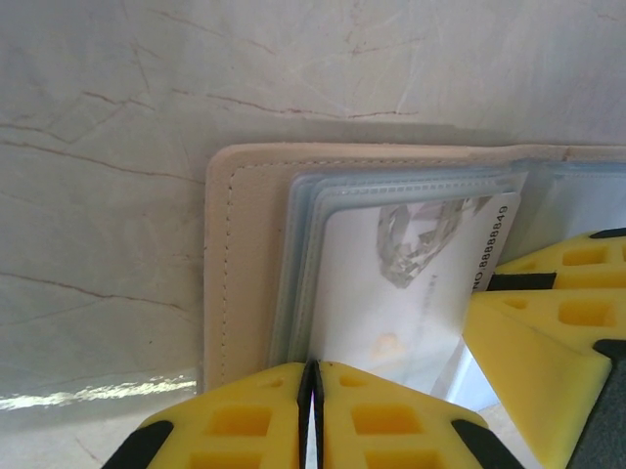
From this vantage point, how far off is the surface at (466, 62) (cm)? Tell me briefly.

The distance from the camera to the surface at (466, 62) is 8.2 centimeters.

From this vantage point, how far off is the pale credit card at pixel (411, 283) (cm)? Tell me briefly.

The distance from the camera to the pale credit card at pixel (411, 283) is 9.4 centimeters.

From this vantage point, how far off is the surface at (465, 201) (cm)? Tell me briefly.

The distance from the camera to the surface at (465, 201) is 9.0 centimeters.

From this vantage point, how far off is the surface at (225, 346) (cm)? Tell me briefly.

The distance from the camera to the surface at (225, 346) is 8.3 centimeters.

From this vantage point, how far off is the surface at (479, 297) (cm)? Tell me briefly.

The distance from the camera to the surface at (479, 297) is 10.4 centimeters.

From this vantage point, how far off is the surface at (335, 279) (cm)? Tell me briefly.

The distance from the camera to the surface at (335, 279) is 8.3 centimeters.

